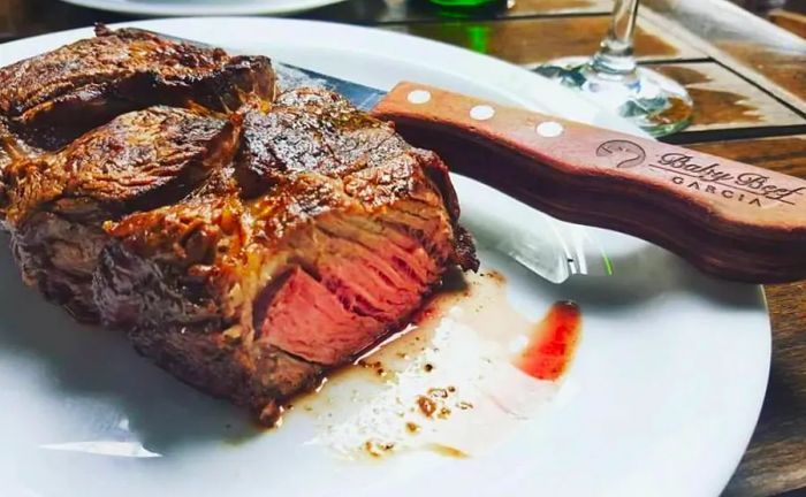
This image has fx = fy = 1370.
How broad is the grilled steak at 284,255, in millimetres? Digits only.
92
From end to end, how long is the glass base, in millimetres? Digits only.
62
How far does the camera sit from the grilled steak at 284,255, in millimetres? Digits only.
344
What depth would a depth sensor at the camera report for the glass base, in millimetres? Digits only.
543
